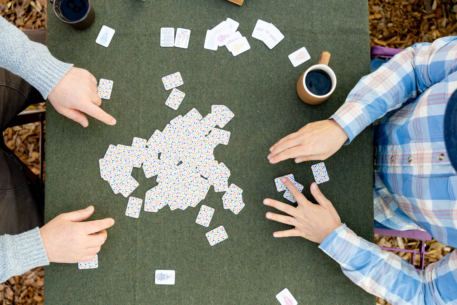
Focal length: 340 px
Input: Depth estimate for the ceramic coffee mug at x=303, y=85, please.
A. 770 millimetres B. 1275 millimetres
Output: A.
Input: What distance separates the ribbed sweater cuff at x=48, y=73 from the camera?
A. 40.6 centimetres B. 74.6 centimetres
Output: B.
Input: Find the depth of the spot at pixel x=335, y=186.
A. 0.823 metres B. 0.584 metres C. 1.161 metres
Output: A.
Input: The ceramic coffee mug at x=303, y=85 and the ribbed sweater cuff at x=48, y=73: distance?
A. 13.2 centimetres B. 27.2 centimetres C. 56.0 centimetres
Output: C.
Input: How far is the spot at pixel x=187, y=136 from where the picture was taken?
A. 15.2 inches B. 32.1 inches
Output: B.
